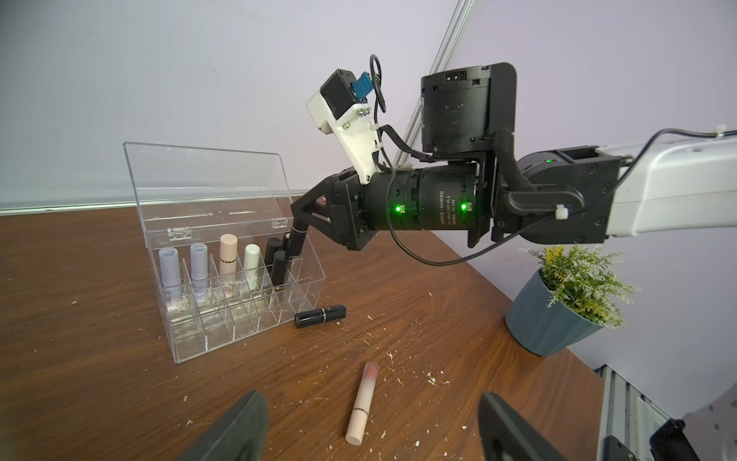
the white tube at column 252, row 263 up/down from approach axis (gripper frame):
Down 3.5 in
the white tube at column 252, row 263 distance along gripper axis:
9.7 in
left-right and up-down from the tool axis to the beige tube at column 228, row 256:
Left 6.9 in, down 2.5 in
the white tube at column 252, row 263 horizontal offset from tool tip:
Left 6.3 in
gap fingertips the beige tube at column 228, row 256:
11.4 in
